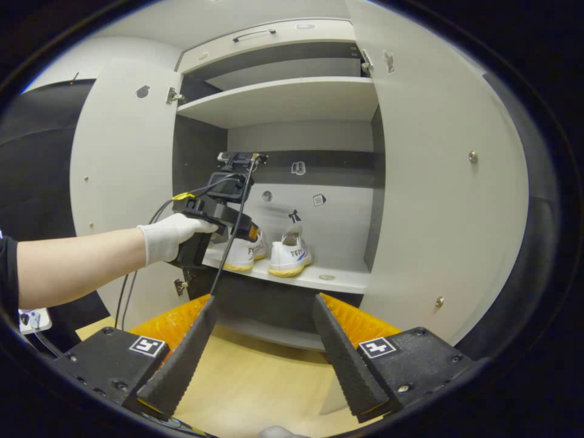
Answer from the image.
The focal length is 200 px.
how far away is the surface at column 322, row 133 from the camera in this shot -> About 54.5 centimetres.
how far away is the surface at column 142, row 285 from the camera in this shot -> About 32.4 centimetres.
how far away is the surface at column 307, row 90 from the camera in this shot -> About 33.2 centimetres.
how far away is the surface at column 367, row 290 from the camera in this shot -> About 32.1 centimetres.
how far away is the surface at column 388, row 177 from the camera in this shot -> About 27.4 centimetres.
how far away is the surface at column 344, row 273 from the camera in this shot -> About 42.5 centimetres.
